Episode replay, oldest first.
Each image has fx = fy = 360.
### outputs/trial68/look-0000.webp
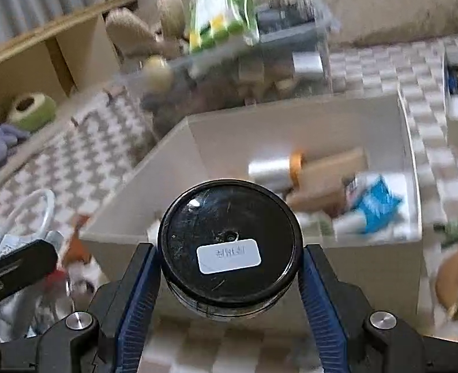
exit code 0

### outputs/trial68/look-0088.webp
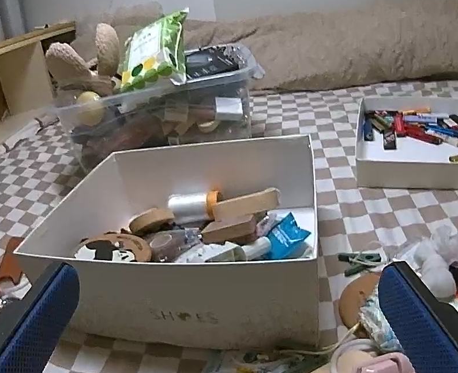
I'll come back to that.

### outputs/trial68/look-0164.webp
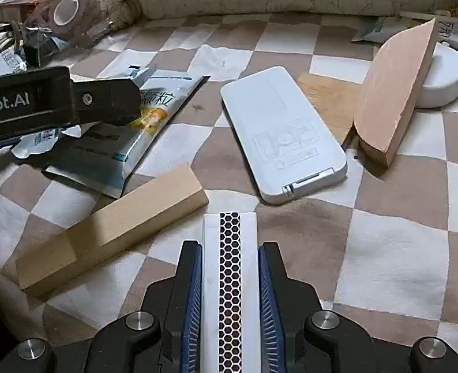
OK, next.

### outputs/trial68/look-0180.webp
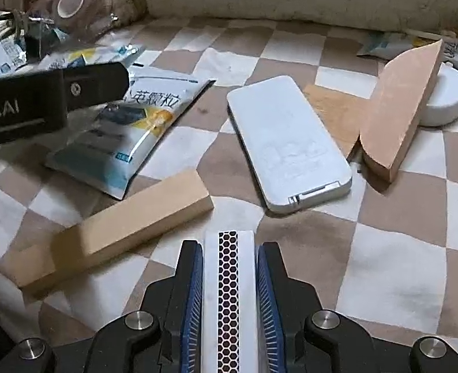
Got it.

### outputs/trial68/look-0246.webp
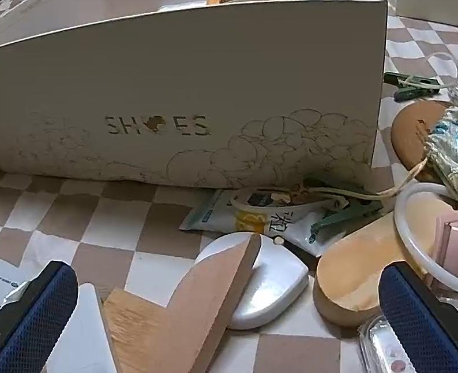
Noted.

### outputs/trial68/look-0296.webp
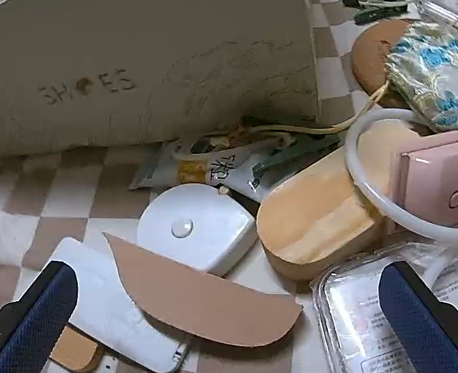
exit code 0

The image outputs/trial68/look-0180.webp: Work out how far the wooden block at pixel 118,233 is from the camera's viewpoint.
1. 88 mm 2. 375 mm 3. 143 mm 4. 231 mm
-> 3
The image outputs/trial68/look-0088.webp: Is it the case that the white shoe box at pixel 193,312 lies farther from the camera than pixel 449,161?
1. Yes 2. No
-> 2
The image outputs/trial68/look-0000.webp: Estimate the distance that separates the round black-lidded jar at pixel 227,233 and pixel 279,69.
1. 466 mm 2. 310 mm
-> 1
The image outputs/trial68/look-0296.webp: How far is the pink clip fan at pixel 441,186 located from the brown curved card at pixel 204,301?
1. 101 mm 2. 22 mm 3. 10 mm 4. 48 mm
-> 1
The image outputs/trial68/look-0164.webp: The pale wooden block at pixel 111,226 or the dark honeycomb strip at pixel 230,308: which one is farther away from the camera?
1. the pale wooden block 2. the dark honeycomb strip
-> 1
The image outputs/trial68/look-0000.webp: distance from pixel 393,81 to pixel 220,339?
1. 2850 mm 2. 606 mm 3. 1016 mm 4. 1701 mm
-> 2
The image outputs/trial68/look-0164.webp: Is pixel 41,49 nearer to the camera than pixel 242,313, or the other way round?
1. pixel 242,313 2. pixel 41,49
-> 1
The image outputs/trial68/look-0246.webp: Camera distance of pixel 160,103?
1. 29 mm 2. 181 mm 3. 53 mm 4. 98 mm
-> 2
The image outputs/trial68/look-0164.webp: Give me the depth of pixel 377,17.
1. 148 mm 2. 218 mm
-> 2
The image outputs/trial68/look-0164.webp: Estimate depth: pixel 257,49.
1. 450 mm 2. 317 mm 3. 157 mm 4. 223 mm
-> 4
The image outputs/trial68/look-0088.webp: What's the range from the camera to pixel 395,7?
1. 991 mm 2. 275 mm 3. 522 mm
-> 1
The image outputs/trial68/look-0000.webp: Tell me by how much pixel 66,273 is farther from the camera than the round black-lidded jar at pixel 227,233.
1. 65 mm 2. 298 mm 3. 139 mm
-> 2
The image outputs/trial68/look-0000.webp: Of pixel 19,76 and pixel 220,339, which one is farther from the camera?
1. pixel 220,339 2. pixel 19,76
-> 2
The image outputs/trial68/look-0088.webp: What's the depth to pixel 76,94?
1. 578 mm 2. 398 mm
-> 1
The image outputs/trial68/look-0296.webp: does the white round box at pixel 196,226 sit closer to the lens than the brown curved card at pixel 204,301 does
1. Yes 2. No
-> 2
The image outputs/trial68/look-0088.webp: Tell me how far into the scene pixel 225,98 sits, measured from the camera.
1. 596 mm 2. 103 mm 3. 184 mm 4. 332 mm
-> 1
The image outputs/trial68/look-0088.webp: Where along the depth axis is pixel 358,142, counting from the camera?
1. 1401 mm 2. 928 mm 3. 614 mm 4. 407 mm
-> 3
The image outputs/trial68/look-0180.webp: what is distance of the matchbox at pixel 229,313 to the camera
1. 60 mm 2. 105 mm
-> 2
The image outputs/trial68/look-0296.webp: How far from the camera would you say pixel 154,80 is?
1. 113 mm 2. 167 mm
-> 2
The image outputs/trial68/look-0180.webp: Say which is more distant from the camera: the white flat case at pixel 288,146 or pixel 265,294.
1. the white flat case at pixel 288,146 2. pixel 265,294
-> 1
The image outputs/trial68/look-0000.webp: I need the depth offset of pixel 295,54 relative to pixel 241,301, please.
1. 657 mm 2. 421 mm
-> 2
